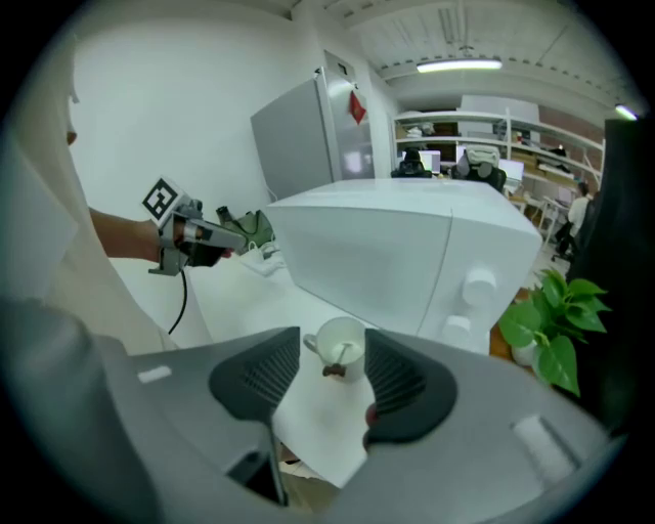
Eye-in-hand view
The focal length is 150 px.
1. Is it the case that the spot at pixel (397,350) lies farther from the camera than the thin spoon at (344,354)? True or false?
false
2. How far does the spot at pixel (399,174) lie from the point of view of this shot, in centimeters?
approximately 162.6 centimeters
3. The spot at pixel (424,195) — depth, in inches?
approximately 7.6 inches
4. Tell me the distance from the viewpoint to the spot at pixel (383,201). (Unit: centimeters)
approximately 19.5 centimeters
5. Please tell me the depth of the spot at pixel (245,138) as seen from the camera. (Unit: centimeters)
approximately 74.5 centimeters
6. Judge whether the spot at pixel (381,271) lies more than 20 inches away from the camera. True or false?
false
